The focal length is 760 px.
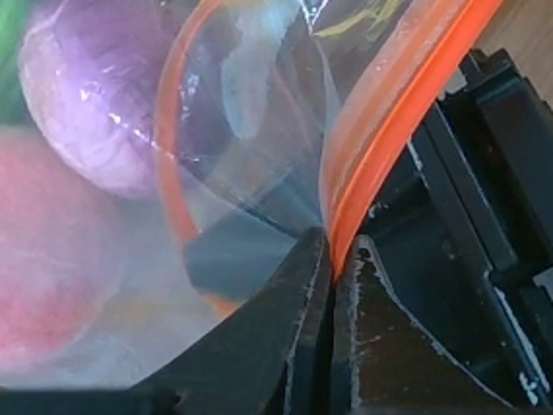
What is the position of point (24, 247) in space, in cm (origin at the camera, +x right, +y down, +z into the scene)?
(-7.0, 1.0, 22.7)

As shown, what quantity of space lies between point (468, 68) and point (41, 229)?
0.134m

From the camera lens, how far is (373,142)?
0.136 m

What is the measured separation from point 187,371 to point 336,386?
0.017m

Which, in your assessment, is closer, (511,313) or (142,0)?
(511,313)

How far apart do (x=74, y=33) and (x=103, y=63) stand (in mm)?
13

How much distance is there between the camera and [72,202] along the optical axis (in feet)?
0.742

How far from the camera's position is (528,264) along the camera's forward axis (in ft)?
0.470

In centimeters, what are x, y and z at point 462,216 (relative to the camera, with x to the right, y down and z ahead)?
(3.8, 0.2, 15.1)

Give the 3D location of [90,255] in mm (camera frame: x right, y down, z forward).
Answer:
(-52, 13, 226)

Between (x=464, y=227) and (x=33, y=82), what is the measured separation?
138 mm

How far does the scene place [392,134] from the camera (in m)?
0.137

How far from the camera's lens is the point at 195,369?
0.281 ft

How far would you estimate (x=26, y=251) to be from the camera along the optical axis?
227 mm

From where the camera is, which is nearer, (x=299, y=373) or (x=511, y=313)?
(x=299, y=373)

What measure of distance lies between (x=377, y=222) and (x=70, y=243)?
9.7 cm

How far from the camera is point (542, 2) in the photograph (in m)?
0.300

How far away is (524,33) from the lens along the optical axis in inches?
11.96

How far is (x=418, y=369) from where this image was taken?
0.271 feet

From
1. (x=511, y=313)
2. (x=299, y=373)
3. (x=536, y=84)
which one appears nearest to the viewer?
(x=299, y=373)

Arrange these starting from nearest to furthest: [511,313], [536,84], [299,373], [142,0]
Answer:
[299,373] → [511,313] → [142,0] → [536,84]

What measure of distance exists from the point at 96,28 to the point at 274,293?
137mm
